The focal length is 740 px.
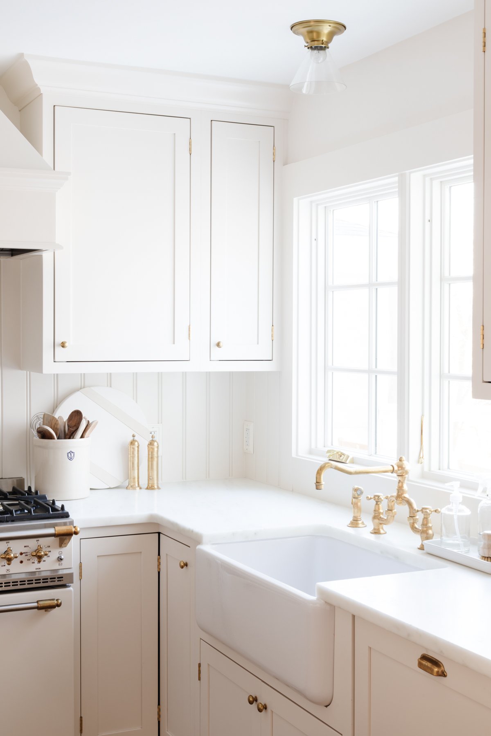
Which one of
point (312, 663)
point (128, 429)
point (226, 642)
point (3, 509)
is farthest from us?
point (128, 429)

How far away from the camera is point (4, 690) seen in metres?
2.30

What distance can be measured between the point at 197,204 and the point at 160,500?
115 centimetres

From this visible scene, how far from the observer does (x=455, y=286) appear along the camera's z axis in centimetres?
236

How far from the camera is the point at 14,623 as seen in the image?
2309 millimetres

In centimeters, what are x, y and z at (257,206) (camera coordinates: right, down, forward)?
(5, -65, 298)

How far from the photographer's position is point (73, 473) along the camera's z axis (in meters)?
2.79

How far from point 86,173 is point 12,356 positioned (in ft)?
2.56

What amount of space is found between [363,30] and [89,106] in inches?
39.7

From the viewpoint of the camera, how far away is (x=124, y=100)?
8.96 feet

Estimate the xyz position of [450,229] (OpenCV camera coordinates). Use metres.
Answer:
(0.66, -0.44, 2.37)

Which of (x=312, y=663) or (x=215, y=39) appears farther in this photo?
(x=215, y=39)

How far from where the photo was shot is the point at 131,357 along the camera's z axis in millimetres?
2779

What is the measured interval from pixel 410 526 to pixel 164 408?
4.45ft

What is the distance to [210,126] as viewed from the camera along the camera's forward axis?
2.87 metres

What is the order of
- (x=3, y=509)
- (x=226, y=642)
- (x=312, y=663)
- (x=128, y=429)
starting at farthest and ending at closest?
1. (x=128, y=429)
2. (x=3, y=509)
3. (x=226, y=642)
4. (x=312, y=663)

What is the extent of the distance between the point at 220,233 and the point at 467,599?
173 centimetres

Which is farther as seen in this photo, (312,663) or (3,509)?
(3,509)

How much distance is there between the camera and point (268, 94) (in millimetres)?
2902

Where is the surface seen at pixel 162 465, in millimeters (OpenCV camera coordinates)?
(-361, 421, 3207)

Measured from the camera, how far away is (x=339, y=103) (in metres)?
2.71

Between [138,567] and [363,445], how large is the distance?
0.94 meters
